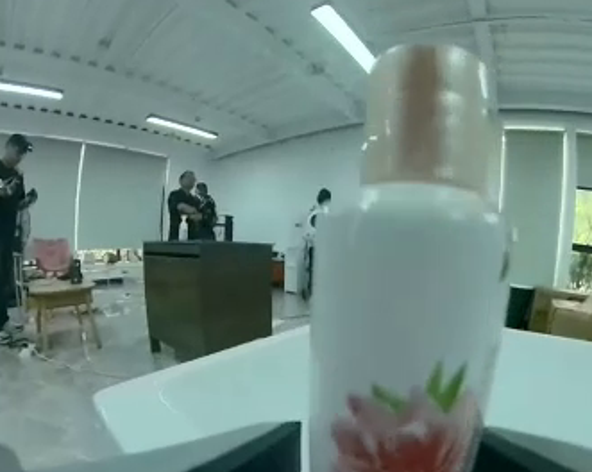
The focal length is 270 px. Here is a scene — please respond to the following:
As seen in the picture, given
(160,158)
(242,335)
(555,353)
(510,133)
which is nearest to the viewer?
(555,353)

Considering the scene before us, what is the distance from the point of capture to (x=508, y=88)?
2.421m

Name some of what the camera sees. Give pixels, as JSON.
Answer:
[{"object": "bottle", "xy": [405, 376]}]

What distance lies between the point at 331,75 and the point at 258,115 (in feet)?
5.777

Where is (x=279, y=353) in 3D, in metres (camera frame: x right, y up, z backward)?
(-0.039, -0.216, -0.493)

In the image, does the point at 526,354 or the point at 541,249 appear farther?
the point at 541,249

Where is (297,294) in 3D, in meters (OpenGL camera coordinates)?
(0.006, -0.872, -4.146)

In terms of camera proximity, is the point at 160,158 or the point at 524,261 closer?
the point at 524,261

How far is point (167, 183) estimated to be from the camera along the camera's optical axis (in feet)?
19.168

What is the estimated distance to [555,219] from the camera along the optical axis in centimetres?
224.7

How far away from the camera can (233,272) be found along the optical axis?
150.7 centimetres

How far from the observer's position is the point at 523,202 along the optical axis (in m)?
2.506

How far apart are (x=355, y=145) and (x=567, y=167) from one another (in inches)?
114.62

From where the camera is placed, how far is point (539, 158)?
241.7cm

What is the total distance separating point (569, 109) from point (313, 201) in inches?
146.98

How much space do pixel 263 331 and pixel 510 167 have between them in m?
3.278

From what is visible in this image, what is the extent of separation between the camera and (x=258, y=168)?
211.12 inches

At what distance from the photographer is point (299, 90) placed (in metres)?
3.708
